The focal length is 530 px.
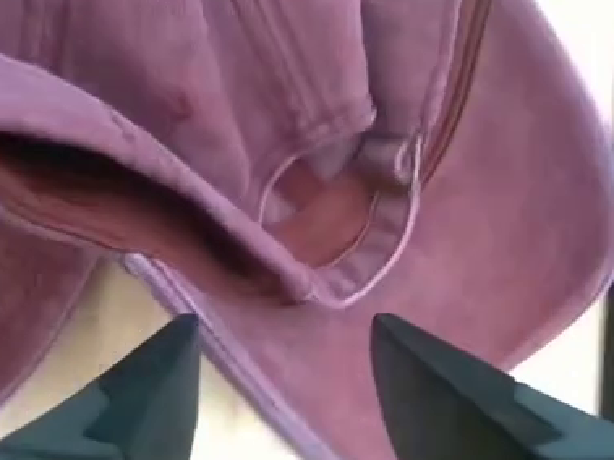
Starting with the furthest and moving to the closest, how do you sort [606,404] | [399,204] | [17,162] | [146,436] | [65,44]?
1. [606,404]
2. [399,204]
3. [65,44]
4. [17,162]
5. [146,436]

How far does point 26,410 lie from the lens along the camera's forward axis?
0.14 m

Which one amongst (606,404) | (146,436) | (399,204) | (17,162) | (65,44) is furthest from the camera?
(606,404)

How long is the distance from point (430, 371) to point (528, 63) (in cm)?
14.6

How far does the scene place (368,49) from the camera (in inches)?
6.80

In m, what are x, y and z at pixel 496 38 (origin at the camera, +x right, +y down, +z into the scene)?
(0.062, -0.064, 0.191)

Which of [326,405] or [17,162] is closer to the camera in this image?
[17,162]

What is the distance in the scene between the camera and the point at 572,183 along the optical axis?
0.20 metres

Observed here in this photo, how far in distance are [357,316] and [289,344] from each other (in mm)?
38

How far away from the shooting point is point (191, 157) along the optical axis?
151 millimetres

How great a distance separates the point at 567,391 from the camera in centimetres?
23.9

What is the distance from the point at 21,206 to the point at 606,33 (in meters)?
0.27

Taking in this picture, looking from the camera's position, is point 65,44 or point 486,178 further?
point 486,178

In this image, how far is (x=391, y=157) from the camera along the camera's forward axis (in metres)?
0.18

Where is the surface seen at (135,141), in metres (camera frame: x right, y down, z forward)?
(-0.036, -0.019, 0.107)

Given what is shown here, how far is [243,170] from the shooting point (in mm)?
166

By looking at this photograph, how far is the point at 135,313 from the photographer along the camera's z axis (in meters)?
0.16

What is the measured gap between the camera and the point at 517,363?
0.699ft

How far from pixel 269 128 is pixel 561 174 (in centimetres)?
10.3

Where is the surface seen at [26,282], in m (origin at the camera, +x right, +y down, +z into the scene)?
(-0.078, 0.015, 0.137)

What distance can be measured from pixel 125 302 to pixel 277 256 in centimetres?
5.5

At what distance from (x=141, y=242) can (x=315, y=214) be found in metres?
0.09

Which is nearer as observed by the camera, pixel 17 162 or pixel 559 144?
pixel 17 162
